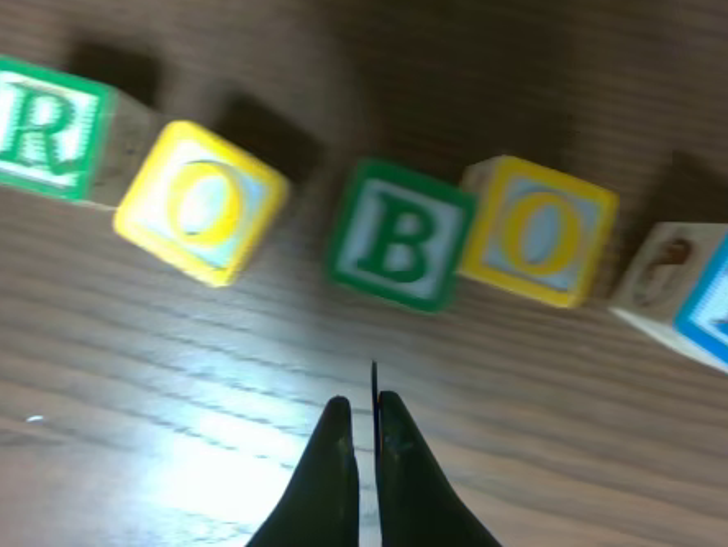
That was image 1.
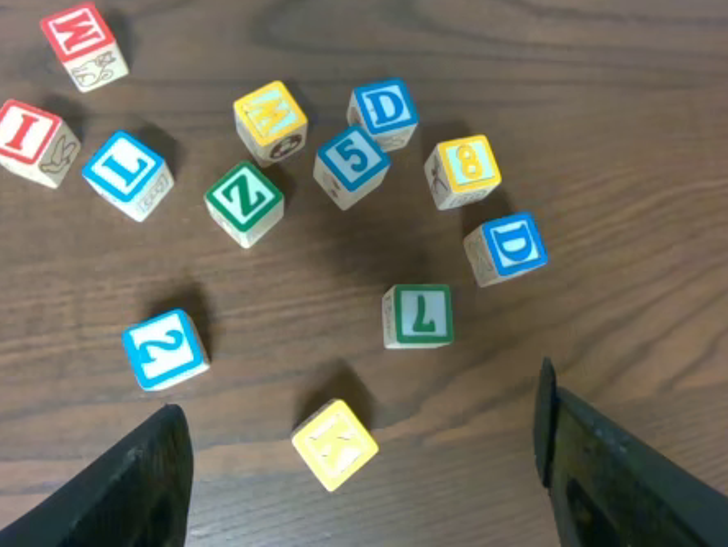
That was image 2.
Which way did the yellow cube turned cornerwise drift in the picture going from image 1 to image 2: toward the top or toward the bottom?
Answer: Toward the bottom.
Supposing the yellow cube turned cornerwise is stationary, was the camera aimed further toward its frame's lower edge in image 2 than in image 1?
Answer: No.
